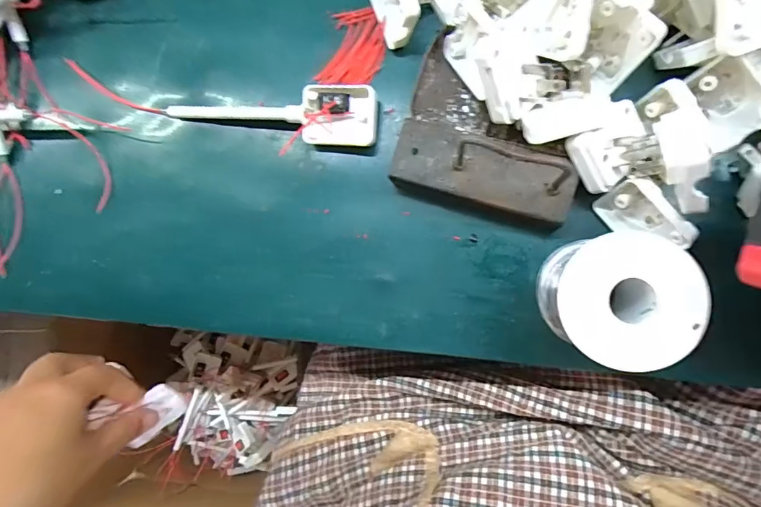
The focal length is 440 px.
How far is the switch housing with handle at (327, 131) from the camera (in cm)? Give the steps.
Edges: (165, 115), (377, 115)
Actual size ≈ 14.3 cm
Size in pixels = 377 - 165 = 212 px
Distance = focal length * actual size / size in pixels = 440 * 14.3 / 212 = 29.7 cm
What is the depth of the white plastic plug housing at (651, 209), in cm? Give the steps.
Edges: (624, 178), (688, 248)
Actual size ≈ 5.4 cm
Size in pixels = sqrt((688 - 624)^2 + (248 - 178)^2) = 95 px
Distance = focal length * actual size / size in pixels = 440 * 5.4 / 95 = 25.0 cm
